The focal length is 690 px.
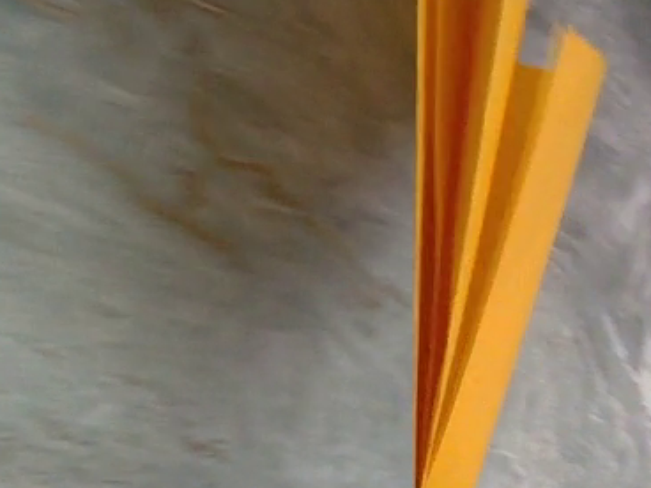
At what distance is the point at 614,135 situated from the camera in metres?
0.194

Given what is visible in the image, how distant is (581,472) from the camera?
22.5cm

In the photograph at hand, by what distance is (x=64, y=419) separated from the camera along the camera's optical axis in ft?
0.433

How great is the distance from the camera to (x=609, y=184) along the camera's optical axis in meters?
0.198

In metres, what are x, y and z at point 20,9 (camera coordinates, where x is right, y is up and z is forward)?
(-0.047, 0.036, 0.115)

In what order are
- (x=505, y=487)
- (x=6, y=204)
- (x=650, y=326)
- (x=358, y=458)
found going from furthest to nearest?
1. (x=650, y=326)
2. (x=505, y=487)
3. (x=358, y=458)
4. (x=6, y=204)

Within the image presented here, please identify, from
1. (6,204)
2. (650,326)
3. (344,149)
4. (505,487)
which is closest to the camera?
(6,204)

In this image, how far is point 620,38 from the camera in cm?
18.6

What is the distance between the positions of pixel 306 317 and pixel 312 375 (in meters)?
0.015

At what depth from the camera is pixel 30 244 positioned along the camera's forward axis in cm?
12.3

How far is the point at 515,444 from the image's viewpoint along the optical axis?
203 millimetres

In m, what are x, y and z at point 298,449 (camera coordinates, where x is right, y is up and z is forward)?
(-0.006, -0.048, 0.161)

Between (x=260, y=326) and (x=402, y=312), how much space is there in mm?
38

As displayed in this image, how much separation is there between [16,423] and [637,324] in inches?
7.32

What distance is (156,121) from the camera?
12.9 centimetres

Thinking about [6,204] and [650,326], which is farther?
[650,326]

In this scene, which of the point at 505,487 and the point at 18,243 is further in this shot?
the point at 505,487

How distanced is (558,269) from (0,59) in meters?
0.146

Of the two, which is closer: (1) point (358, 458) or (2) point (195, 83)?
(2) point (195, 83)

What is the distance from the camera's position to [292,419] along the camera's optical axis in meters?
0.158

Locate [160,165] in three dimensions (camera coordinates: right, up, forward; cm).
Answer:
(-2.9, 1.4, 13.1)

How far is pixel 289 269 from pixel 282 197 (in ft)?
0.052
